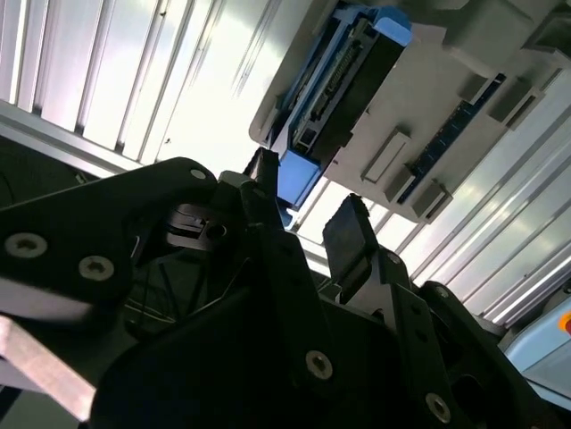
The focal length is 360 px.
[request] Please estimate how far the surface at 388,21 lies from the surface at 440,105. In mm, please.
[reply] 198 mm
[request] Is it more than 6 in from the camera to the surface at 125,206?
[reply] No
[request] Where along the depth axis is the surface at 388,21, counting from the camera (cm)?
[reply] 14.3 cm
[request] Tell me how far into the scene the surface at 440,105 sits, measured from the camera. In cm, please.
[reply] 31.5 cm
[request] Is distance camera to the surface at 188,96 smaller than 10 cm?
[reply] No
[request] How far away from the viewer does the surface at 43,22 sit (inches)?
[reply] 11.7 in
